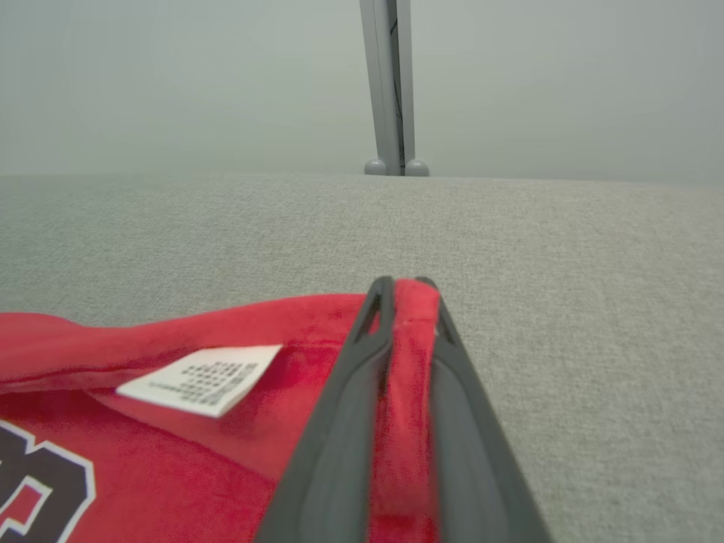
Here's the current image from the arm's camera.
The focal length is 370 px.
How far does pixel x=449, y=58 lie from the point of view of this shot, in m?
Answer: 0.482 m from the camera.
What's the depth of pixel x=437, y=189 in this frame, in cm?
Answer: About 30.5 cm.
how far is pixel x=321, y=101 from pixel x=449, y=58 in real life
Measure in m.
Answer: Somewhere around 0.202 m.
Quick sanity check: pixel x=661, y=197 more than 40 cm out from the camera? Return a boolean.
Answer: false
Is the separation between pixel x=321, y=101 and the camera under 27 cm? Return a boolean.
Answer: false
